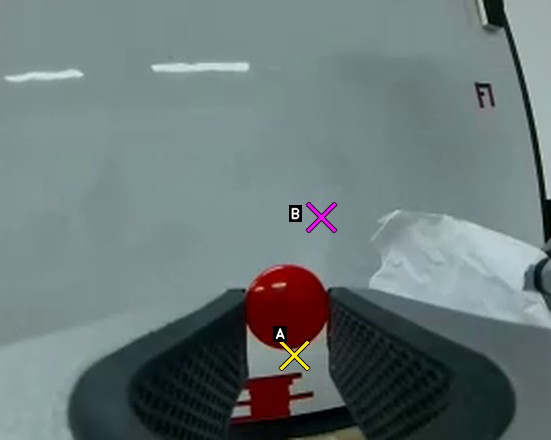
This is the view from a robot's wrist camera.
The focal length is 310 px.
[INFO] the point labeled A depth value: 50.1 centimeters.
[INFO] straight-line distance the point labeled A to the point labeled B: 23.0 centimeters.
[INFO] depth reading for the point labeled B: 50.1 centimeters.
